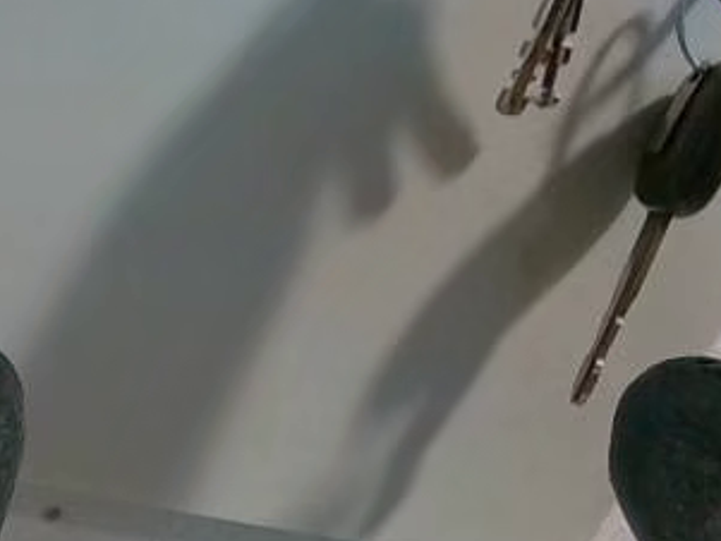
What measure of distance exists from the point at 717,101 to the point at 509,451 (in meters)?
0.098

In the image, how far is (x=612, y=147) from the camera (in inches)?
8.87

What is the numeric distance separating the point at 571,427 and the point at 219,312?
0.107 meters

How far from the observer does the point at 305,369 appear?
21.4 centimetres

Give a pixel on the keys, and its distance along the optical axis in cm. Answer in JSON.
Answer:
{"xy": [693, 144], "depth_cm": 21.0}

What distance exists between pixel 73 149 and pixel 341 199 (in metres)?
0.056

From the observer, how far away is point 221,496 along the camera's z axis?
0.721 feet

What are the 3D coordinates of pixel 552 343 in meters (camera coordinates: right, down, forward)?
(0.046, 0.018, 0.242)

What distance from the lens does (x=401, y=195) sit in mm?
206

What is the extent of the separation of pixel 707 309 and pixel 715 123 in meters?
0.067

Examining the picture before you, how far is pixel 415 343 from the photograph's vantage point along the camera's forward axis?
224mm

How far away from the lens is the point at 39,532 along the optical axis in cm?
20.4

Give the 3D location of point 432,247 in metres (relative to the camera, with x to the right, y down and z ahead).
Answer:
(0.015, -0.005, 0.215)

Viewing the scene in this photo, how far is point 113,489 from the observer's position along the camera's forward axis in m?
0.207

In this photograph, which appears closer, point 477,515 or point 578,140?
point 578,140

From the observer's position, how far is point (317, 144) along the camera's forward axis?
193 millimetres

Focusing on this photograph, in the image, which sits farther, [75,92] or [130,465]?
[130,465]
